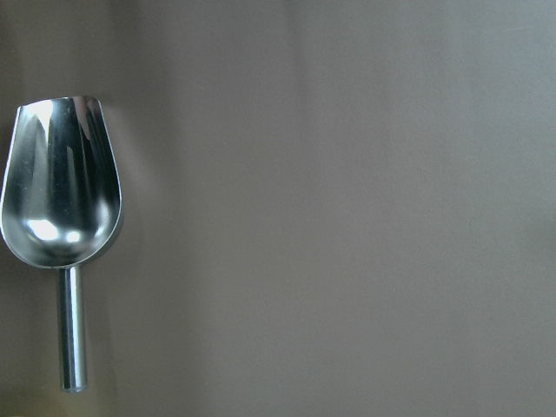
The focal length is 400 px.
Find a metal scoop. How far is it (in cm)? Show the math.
Pixel: (61, 216)
Endpoints: (60, 98), (60, 352)
Span in pixels = 352 - 98 = 254 px
True span: about 20.9 cm
Distance = focal length * true span / span in pixels = 400 * 20.9 / 254 = 32.9 cm
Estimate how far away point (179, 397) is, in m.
0.362
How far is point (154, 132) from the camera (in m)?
0.355
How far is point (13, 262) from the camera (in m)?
0.356
